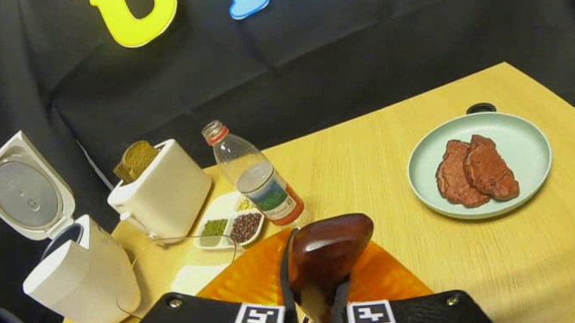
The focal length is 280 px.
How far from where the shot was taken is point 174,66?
0.733 meters

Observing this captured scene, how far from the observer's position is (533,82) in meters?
0.344

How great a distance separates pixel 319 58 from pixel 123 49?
637 mm

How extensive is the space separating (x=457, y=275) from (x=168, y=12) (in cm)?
90.6

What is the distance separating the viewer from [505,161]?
0.289m

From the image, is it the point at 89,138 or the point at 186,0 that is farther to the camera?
the point at 89,138

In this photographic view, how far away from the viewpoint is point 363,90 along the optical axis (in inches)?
25.95

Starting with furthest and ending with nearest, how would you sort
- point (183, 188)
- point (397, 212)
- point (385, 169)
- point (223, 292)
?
point (183, 188) > point (385, 169) > point (397, 212) > point (223, 292)

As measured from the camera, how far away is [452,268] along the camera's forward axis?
0.247 meters

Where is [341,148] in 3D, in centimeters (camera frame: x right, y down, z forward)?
(10.6, -2.7, 54.3)

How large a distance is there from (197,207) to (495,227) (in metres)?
0.575

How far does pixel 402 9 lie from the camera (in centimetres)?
51.1

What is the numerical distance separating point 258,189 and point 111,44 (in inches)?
31.20

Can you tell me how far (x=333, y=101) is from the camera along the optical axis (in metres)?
0.696

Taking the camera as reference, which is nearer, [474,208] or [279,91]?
[474,208]

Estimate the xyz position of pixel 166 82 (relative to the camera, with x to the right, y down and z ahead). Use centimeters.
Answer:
(-37.9, -25.8, 76.6)

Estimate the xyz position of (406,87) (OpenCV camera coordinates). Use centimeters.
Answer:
(29.8, -20.2, 62.8)

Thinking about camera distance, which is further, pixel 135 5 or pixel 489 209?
pixel 135 5

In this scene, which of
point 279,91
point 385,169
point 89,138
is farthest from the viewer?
point 89,138

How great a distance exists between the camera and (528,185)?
0.242 metres

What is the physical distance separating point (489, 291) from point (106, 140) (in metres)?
1.144

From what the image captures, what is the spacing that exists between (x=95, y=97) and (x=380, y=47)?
3.140 ft

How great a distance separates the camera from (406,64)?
59.2cm
